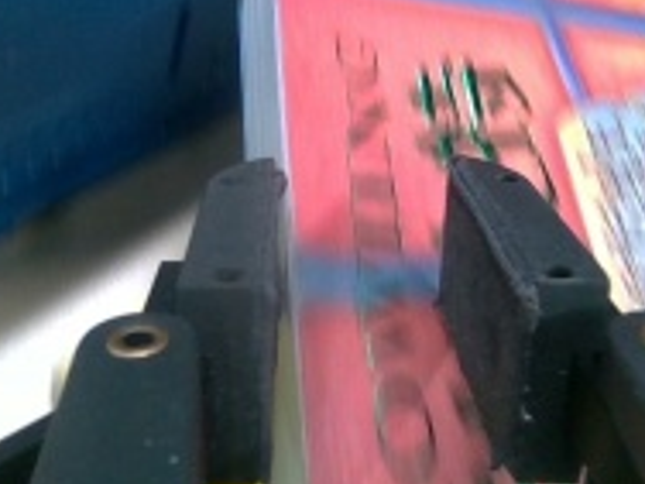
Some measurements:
the point at (403, 32) depth value (cm)	12
the point at (547, 159) depth value (cm)	12
the point at (506, 269) depth value (cm)	8
